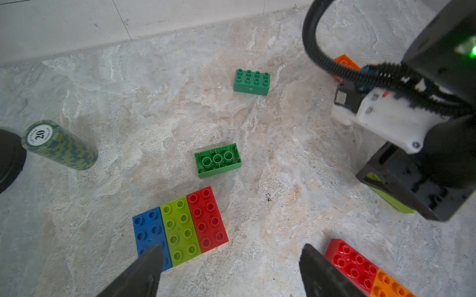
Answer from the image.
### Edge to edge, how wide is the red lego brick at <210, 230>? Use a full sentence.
The true width of the red lego brick at <210, 230> is 1.2 inches.

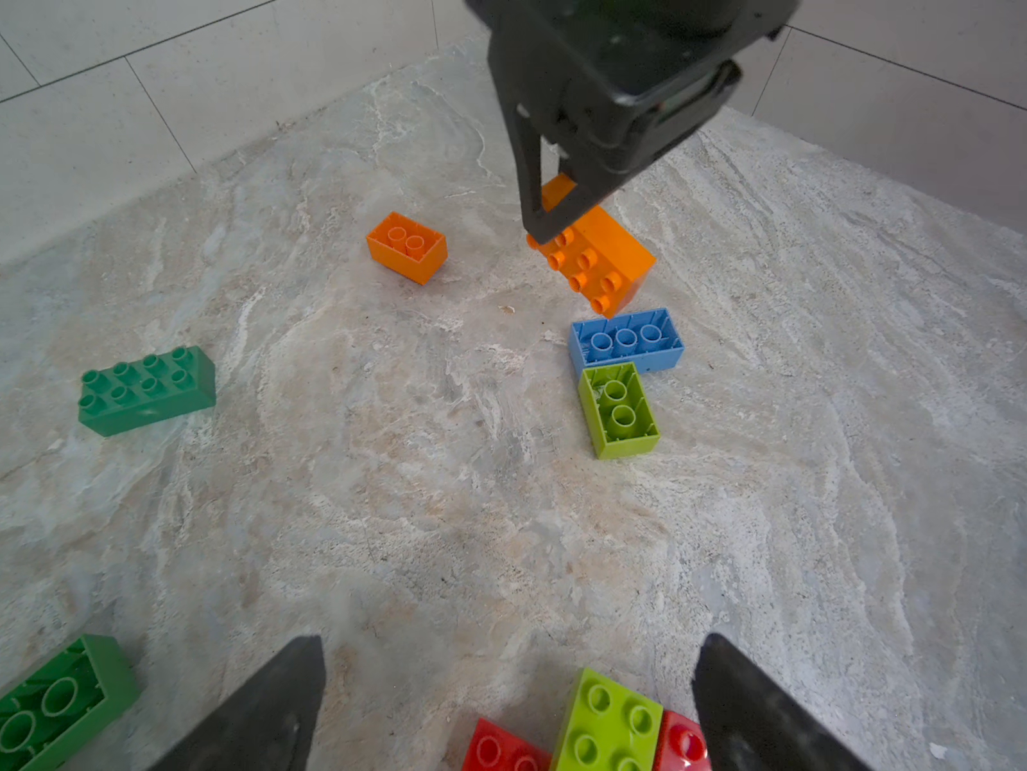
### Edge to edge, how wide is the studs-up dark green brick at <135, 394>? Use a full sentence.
The true width of the studs-up dark green brick at <135, 394> is 1.4 inches.

